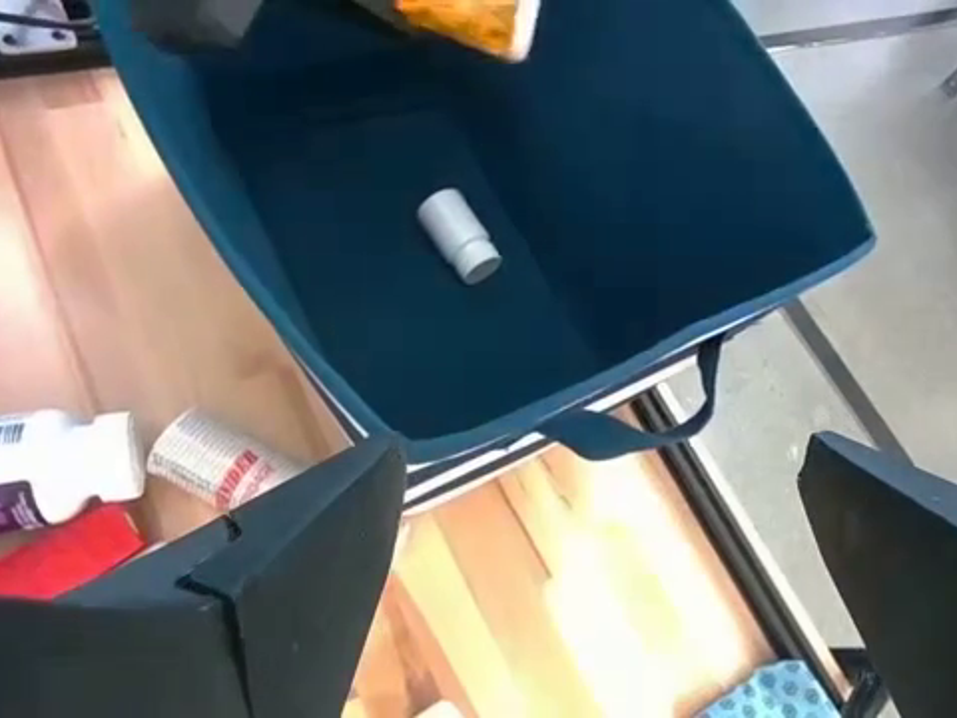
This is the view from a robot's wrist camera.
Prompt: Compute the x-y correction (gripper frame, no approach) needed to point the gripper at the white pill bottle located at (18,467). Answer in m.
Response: left by 0.310; down by 0.125

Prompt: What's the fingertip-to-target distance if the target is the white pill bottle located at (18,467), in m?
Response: 0.397

